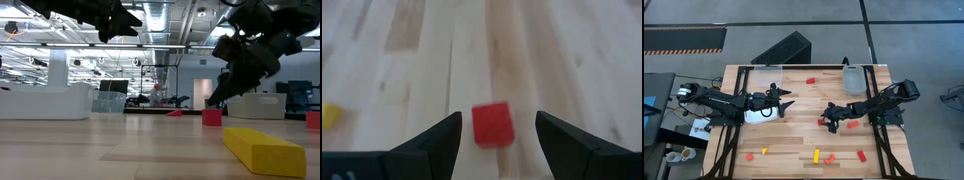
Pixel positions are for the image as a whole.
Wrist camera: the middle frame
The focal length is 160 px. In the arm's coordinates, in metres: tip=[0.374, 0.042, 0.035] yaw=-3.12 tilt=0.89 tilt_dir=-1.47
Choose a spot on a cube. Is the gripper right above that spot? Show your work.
Cube: at (492, 124)
Going straight down, the gripper lands at: (500, 123)
Error right in the image: about -0.005 m
Error up in the image: about -0.001 m
Image right, in the arm's axes = (cos(yaw), sin(yaw)) = (cos(-3.12), sin(-3.12)) = (-1.000, -0.022)
Image up, in the arm's axes = (-sin(yaw), cos(yaw)) = (0.022, -1.000)
Move = error right * image right + error up * image up = -0.005 * (-1.000, -0.022) + (-0.001) * (0.022, -1.000) = (0.005, 0.001) m
Goal = tip + move = (0.374, 0.042) + (0.005, 0.001) = (0.379, 0.043) m
Length of the move = sqrt(0.005^2 + 0.001^2) = 0.005 m
Lined up (within 0.02 m)? 0.005 < 0.02, so yes
